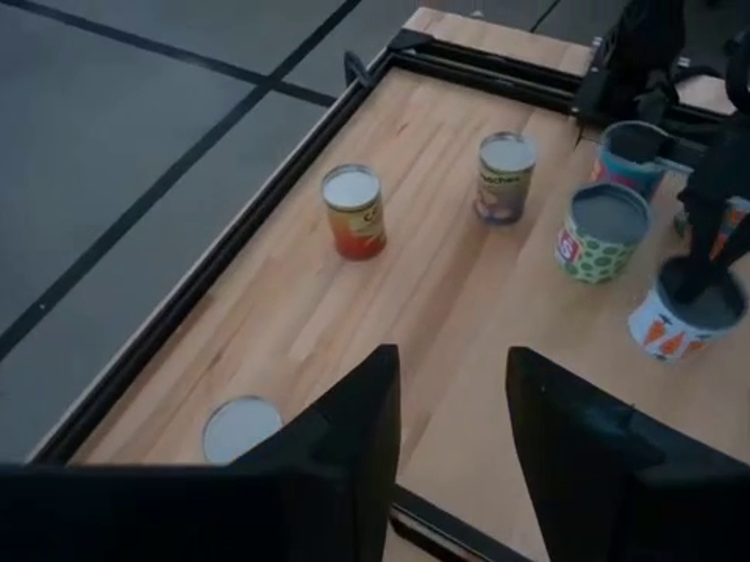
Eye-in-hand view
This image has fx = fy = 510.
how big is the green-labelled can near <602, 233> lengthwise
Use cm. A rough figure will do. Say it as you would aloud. Eight centimetres
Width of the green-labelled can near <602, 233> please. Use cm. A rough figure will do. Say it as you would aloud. Six centimetres
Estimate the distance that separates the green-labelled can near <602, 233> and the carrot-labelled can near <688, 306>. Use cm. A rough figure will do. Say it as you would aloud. Eight centimetres
